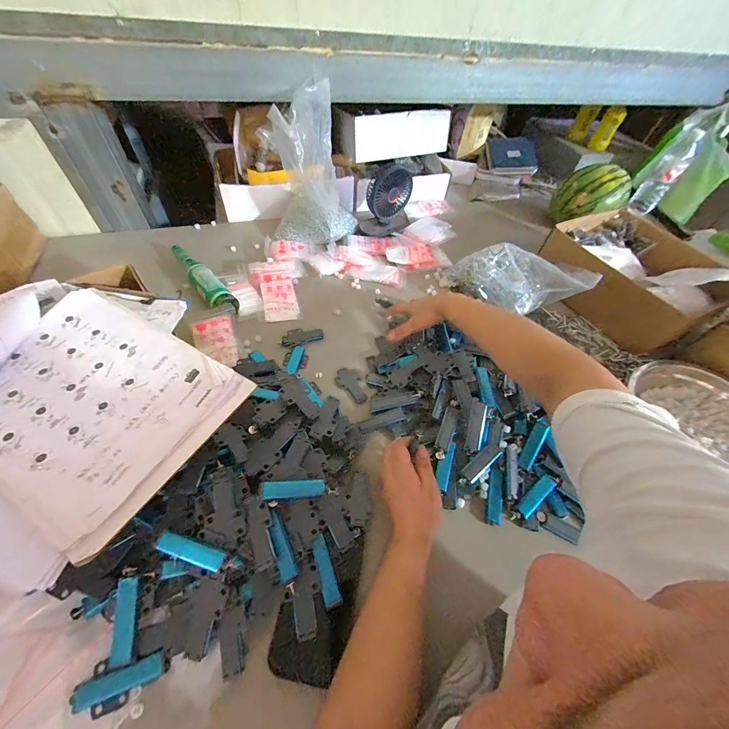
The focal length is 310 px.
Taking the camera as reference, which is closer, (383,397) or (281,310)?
(383,397)

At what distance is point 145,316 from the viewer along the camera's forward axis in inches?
18.49

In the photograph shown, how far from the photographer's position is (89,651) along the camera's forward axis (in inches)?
12.66

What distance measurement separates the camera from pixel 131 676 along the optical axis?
12.51 inches

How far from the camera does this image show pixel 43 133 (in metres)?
0.603

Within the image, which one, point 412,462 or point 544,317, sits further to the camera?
point 544,317

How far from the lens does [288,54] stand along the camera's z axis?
23.68 inches

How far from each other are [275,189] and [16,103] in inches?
18.06

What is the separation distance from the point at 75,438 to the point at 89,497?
0.260 ft

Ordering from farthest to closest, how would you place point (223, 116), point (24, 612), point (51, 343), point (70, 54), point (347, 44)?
point (223, 116) → point (347, 44) → point (70, 54) → point (51, 343) → point (24, 612)

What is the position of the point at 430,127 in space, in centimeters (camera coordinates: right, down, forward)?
(19.3, -69.7, 92.3)

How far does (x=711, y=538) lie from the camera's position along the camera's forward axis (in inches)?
7.02

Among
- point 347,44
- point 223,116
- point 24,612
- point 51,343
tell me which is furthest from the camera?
point 223,116

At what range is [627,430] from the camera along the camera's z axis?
0.904ft

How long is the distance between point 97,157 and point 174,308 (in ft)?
1.508

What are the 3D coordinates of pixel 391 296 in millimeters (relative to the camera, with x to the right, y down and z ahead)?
(59, -151, 694)

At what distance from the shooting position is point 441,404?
1.666ft

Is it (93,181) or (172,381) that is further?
(93,181)

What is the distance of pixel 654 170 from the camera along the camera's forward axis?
3.133 ft

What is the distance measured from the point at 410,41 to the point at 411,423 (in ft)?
2.576

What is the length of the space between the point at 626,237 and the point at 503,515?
747mm

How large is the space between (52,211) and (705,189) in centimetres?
186.7

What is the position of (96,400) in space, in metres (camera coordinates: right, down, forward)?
(-0.316, 0.043, 0.370)
